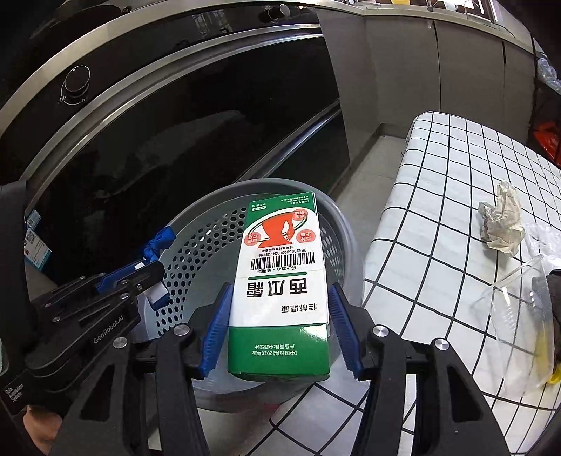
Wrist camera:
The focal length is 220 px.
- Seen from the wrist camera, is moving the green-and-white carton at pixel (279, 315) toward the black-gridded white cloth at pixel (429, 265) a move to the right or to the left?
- Right
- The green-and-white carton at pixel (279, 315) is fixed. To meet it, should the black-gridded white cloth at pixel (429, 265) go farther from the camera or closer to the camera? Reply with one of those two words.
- Closer
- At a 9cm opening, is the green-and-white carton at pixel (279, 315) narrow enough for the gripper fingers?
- Yes
